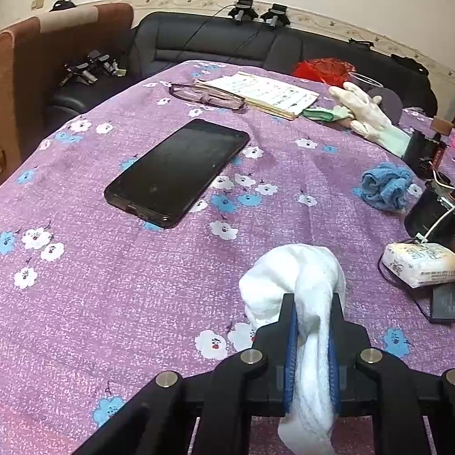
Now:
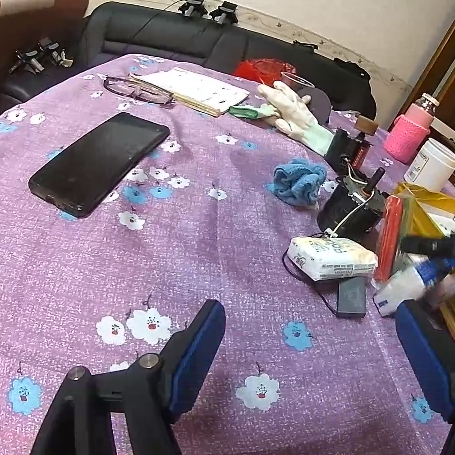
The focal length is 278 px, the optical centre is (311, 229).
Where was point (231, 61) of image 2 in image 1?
[288, 62]
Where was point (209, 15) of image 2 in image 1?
[260, 18]
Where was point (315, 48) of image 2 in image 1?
[371, 46]
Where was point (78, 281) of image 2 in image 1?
[171, 295]
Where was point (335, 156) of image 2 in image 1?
[413, 158]
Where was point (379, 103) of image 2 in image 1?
[440, 98]
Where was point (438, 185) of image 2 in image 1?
out of view
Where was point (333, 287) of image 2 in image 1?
[428, 293]
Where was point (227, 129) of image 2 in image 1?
[305, 132]
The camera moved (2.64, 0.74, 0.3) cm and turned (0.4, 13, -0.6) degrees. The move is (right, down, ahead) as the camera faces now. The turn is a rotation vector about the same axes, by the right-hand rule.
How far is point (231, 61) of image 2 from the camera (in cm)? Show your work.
In image 1: (288, 62)
Lens distortion: too large to triangulate
Depth ~ 118.0 cm
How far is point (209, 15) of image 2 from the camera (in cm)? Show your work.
In image 1: (260, 18)
Lens distortion: too large to triangulate
Depth ~ 113.8 cm
